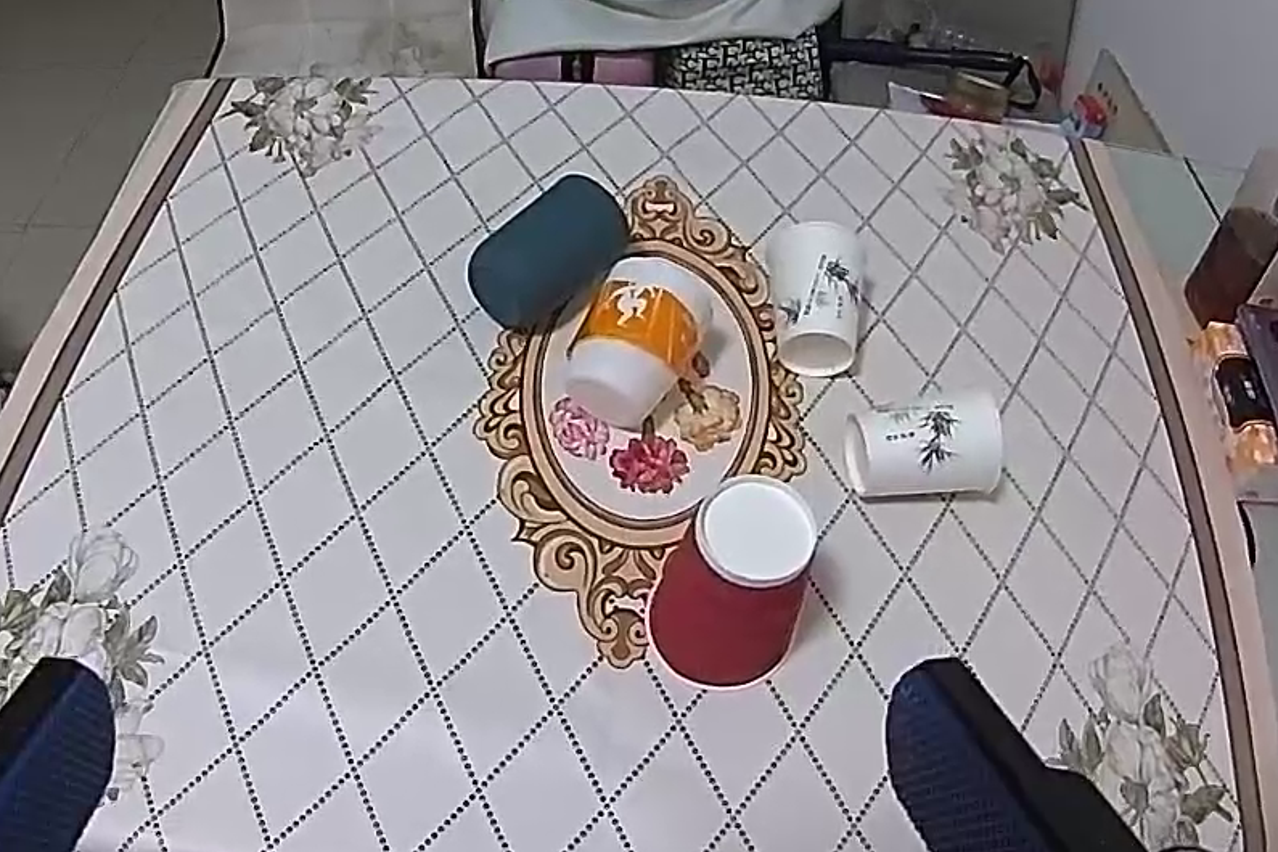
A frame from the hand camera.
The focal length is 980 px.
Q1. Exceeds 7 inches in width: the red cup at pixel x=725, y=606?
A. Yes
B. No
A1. B

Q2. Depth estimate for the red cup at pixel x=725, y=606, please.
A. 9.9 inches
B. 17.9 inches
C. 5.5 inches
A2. B

